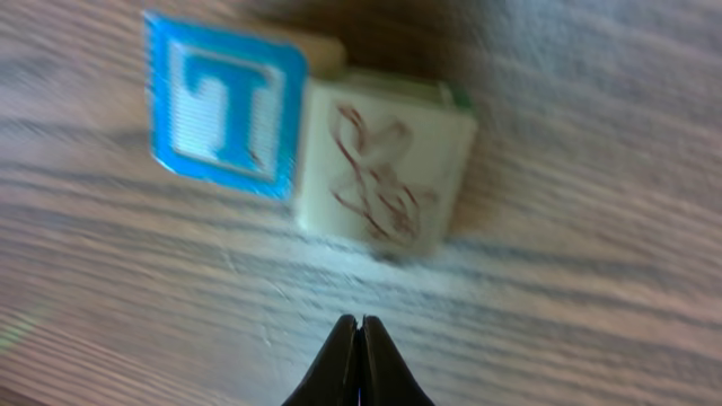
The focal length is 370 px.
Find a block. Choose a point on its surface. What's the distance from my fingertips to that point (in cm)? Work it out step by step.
Where the fingertips would meet: at (357, 335), depth ≈ 9.5 cm
Block: at (389, 130), depth ≈ 6.5 cm
Forward = object depth - fingertip depth = 6.5 - 9.5 = -3.0 cm
Right of the fingertips ≈ 0.6 cm
Down from the fingertips ≈ -4.7 cm
Total distance = √(forward² + right² + down²) = √((-3.0)² + 0.6² + (-4.7)²) = 5.6 cm
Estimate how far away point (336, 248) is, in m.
0.115
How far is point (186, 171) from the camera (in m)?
0.077
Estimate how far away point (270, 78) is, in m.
0.065
